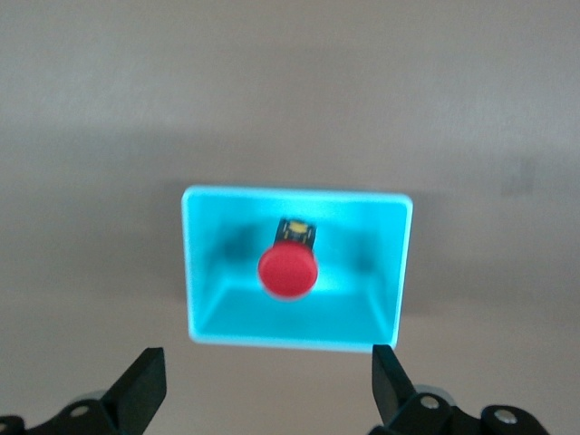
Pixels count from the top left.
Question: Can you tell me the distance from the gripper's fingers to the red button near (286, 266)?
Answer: ~65 mm

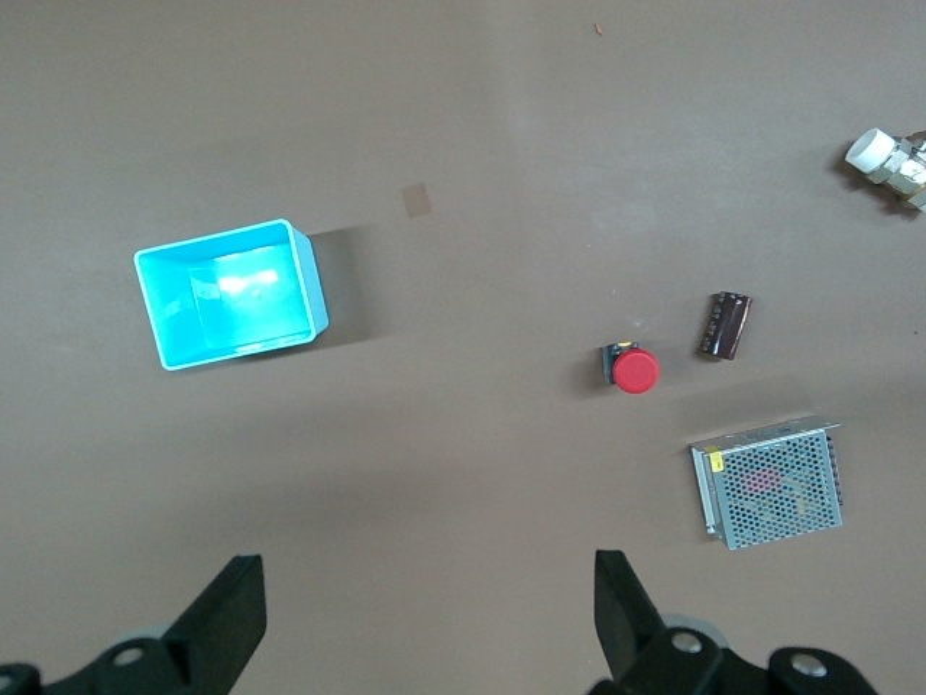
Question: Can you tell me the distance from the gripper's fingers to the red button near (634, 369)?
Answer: ~347 mm

